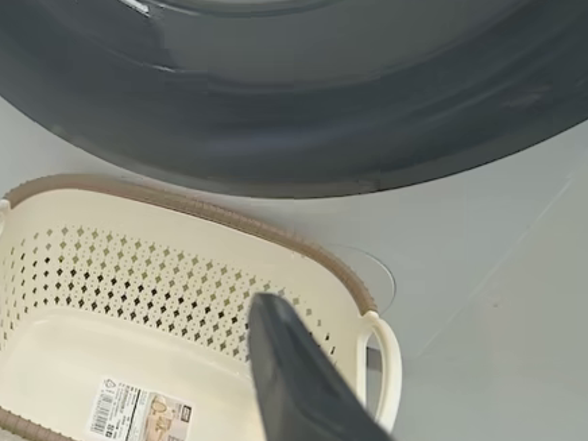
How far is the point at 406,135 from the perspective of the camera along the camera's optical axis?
39.9 cm

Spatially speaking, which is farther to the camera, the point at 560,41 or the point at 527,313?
the point at 527,313

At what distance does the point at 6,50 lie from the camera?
0.385m

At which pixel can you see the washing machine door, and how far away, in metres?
[282, 85], 0.391 metres

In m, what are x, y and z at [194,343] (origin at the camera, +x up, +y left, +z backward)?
(-0.108, 0.085, -0.567)

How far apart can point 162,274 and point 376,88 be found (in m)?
0.243

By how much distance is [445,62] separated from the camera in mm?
379

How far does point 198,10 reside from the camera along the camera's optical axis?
0.381 metres

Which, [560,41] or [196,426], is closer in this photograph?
[560,41]

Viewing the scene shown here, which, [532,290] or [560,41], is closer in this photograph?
[560,41]

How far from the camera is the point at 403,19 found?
1.223 feet

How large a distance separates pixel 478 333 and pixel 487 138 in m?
0.368

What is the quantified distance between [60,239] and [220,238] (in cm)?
12.9

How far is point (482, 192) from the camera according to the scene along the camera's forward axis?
48.8 centimetres

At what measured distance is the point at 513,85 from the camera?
382mm

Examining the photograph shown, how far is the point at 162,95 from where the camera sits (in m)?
0.398

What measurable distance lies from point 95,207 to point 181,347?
15.2 cm

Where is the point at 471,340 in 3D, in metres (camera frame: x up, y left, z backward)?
(-0.119, -0.168, -0.709)
